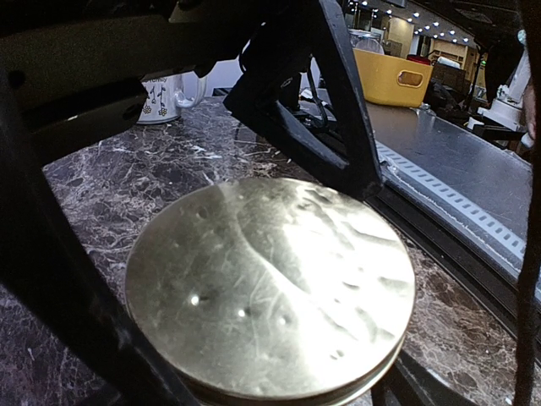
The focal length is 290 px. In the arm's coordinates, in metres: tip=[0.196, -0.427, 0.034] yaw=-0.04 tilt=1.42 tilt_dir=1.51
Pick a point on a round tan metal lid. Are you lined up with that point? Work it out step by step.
Round tan metal lid: pixel (271, 287)
Spot straight below the gripper: (270, 358)
Gap right in the picture ≈ -0.004 m
Gap up in the picture ≈ -0.002 m
Picture right, in the arm's axes = (cos(yaw), sin(yaw)) = (cos(-0.04), sin(-0.04)) = (0.999, -0.040)
Picture up, in the arm's axes = (-sin(yaw), cos(yaw)) = (0.040, 0.999)
Move = gap right × picture right + gap up × picture up = -0.004 × (0.999, -0.040) + (-0.002) × (0.040, 0.999) = (-0.004, -0.002) m
Goal = tip + move = (0.196, -0.427) + (-0.004, -0.002) = (0.192, -0.429) m
Distance to move = √((-0.004)² + (-0.002)²) = 0.004 m
Lined up (within 0.02 m)? 0.004 < 0.02, so yes
